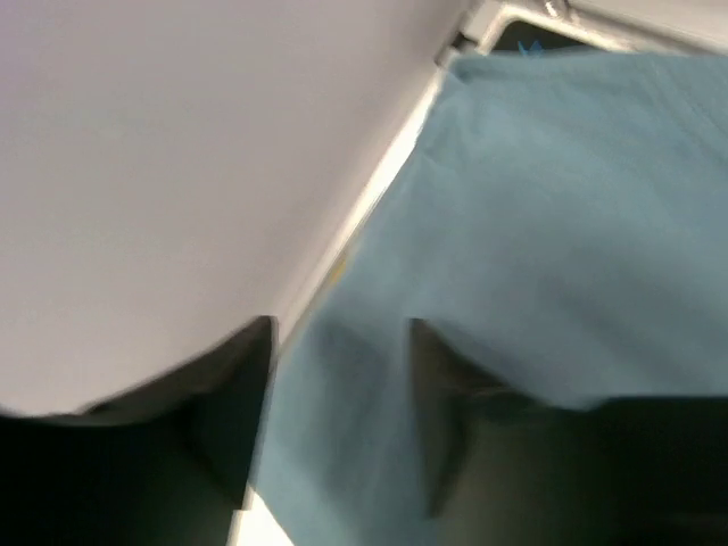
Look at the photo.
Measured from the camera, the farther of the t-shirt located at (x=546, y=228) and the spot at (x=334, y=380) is the spot at (x=334, y=380).
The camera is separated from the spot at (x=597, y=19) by 17.5 cm.
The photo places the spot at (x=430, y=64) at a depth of 21.9 cm.
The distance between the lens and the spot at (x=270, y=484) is 22.7 cm.
